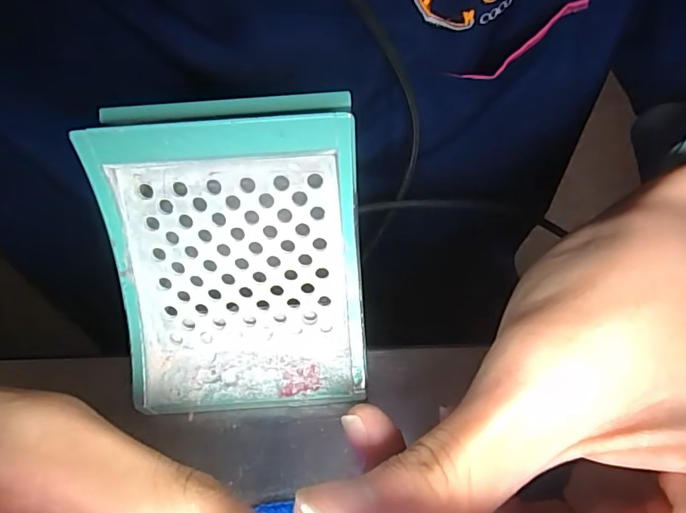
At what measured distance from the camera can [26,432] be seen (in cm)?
9.5

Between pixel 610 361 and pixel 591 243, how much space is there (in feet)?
0.117

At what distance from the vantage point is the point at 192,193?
14.4 centimetres

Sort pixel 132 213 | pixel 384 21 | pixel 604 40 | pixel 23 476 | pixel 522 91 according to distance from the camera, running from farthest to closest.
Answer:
1. pixel 522 91
2. pixel 604 40
3. pixel 384 21
4. pixel 132 213
5. pixel 23 476

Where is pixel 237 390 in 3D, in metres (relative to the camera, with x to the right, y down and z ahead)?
(-0.034, 0.043, 0.156)

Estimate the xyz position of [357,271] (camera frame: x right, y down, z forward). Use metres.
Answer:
(0.005, 0.005, 0.152)

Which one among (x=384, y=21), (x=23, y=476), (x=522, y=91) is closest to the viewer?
(x=23, y=476)

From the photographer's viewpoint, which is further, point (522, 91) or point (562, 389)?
point (522, 91)

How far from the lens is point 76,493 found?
0.302ft

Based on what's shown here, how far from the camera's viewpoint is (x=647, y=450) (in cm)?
9.0

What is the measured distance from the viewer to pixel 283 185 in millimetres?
145

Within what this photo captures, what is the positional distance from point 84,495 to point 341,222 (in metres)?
0.092

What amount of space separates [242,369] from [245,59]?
0.469 feet

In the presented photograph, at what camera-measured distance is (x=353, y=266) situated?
0.498 ft

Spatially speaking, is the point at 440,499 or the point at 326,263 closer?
the point at 440,499

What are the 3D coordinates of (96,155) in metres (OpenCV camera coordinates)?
(-0.066, -0.027, 0.131)

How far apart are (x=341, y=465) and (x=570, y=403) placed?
3.06 inches

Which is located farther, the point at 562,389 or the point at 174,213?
the point at 174,213

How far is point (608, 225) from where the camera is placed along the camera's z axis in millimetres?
126

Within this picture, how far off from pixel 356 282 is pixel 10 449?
0.094 meters

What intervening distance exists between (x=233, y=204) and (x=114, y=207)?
0.034 meters

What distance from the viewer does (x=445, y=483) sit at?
0.313 ft

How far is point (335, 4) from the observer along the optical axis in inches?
8.49
